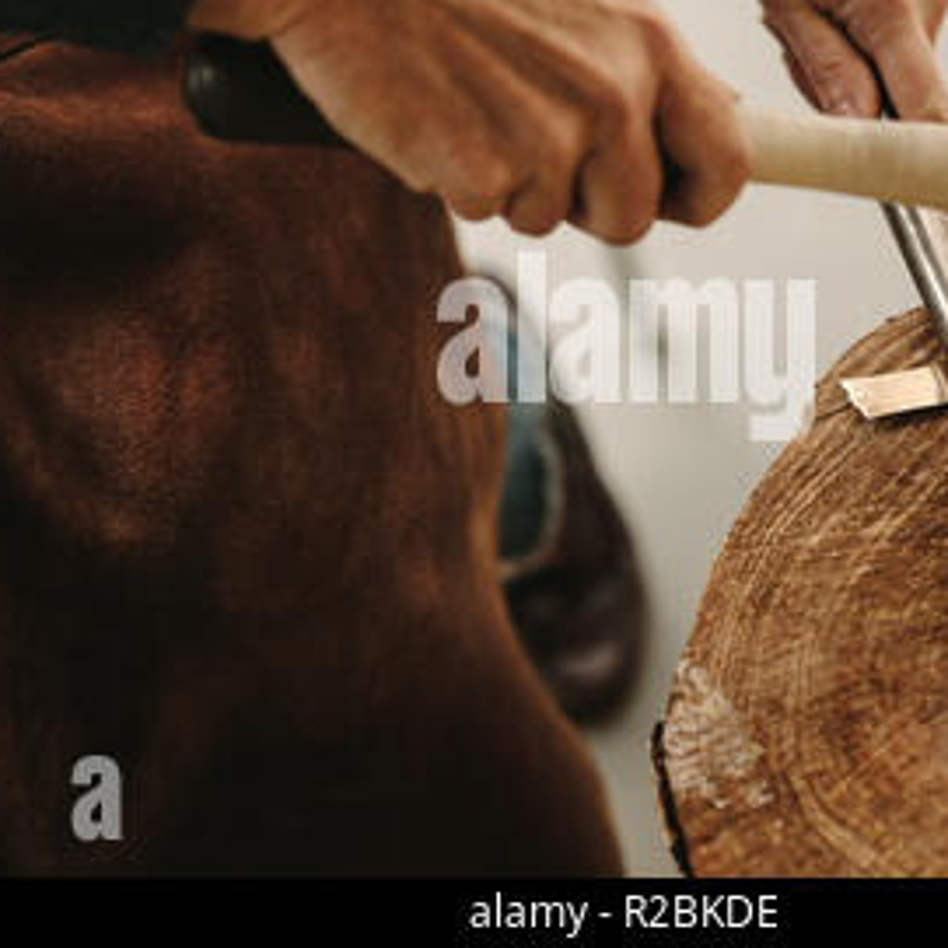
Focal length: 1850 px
Question: Depth check: which is nearer the camera, the dark shoe or the wooden mallet handle at pixel (778, 141)?
Answer: wooden mallet handle

